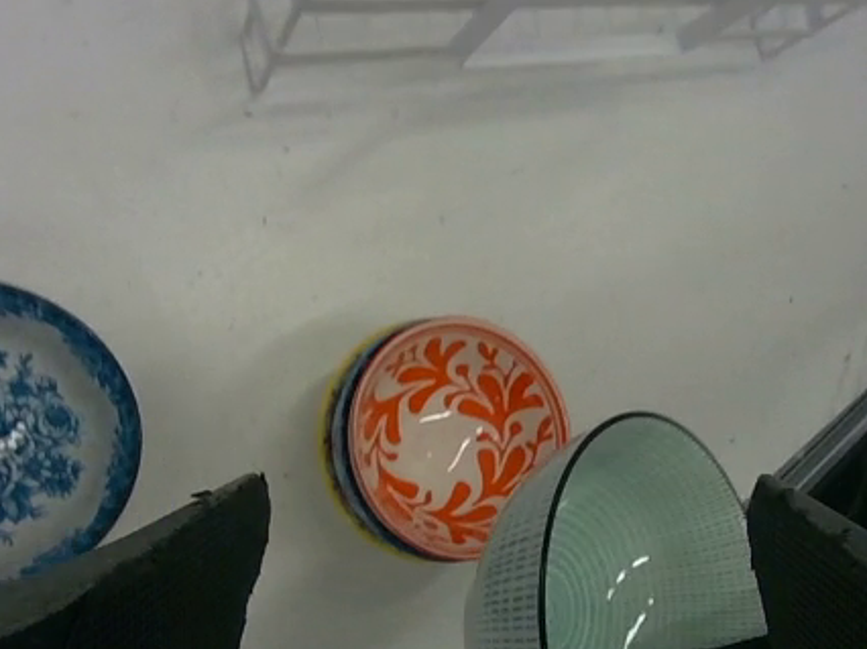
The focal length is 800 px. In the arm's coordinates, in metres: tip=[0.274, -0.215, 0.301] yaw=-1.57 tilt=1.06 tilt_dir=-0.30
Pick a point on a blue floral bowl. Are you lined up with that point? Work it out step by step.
Blue floral bowl: at (7, 405)
Going straight down, the gripper lands at: (245, 511)
Offset right in the picture ≈ -0.102 m
Offset up in the picture ≈ 0.042 m
Picture right, in the arm's axes = (cos(yaw), sin(yaw)) = (cos(-1.57), sin(-1.57)) = (0.001, -1.000)
Picture up, in the arm's axes = (-sin(yaw), cos(yaw)) = (1.000, 0.001)
Move = offset right * picture right + offset up * picture up = -0.102 * (0.001, -1.000) + 0.042 * (1.000, 0.001) = (0.042, 0.102) m
Goal = tip + move = (0.274, -0.215) + (0.042, 0.102) = (0.316, -0.113) m
Distance to move = sqrt(0.042^2 + 0.102^2) = 0.110 m
Lined up (within 0.02 m)? 0.110 >= 0.02, so no
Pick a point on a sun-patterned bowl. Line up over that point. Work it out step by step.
Sun-patterned bowl: at (454, 416)
Going straight down, the gripper lands at: (245, 511)
Offset right in the picture ≈ 0.097 m
Offset up in the picture ≈ 0.050 m
Picture right, in the arm's axes = (cos(yaw), sin(yaw)) = (cos(-1.57), sin(-1.57)) = (0.001, -1.000)
Picture up, in the arm's axes = (-sin(yaw), cos(yaw)) = (1.000, 0.001)
Move = offset right * picture right + offset up * picture up = 0.097 * (0.001, -1.000) + 0.050 * (1.000, 0.001) = (0.050, -0.097) m
Goal = tip + move = (0.274, -0.215) + (0.050, -0.097) = (0.324, -0.312) m
Distance to move = sqrt(0.050^2 + (-0.097)^2) = 0.109 m
Lined up already (within 0.02 m)? 0.109 >= 0.02, so no
